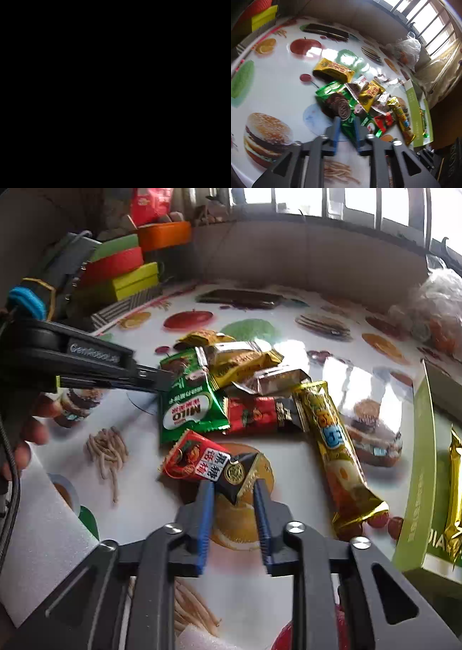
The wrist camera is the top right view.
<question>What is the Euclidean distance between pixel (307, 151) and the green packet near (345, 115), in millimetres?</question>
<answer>77</answer>
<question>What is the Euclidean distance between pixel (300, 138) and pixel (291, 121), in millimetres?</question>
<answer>27</answer>
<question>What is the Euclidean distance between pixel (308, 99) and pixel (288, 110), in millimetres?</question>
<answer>36</answer>
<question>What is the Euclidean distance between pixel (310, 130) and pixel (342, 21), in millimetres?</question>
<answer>511</answer>
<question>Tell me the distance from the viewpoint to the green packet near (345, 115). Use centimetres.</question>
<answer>12.8</answer>
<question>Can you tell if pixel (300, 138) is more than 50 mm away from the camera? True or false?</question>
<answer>true</answer>
